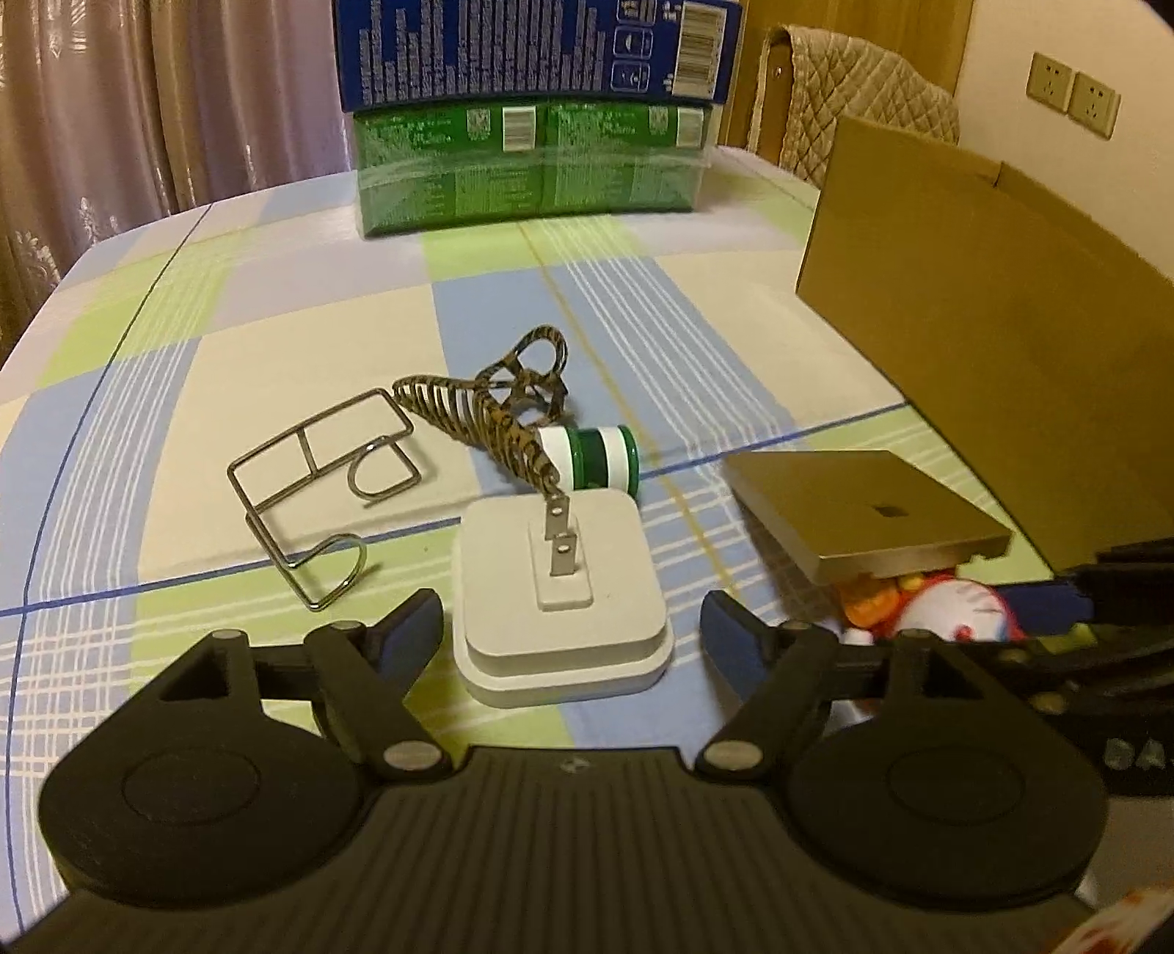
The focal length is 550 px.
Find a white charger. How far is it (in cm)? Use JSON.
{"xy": [560, 614], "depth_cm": 14.4}
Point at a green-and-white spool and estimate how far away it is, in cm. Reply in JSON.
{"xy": [593, 459], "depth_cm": 18.5}
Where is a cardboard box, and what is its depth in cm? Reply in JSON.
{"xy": [401, 51], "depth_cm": 25.4}
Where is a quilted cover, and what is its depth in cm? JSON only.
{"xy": [841, 74], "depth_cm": 50.1}
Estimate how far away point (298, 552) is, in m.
0.179
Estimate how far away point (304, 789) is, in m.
0.048
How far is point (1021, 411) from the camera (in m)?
0.191
